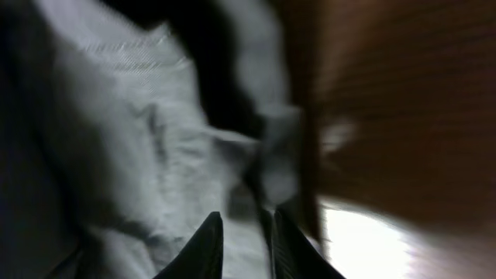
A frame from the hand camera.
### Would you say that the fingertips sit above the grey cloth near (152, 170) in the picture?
Nope.

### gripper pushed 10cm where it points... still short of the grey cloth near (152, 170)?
Nope.

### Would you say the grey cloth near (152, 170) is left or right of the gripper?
Left.

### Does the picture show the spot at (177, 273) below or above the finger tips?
Below.

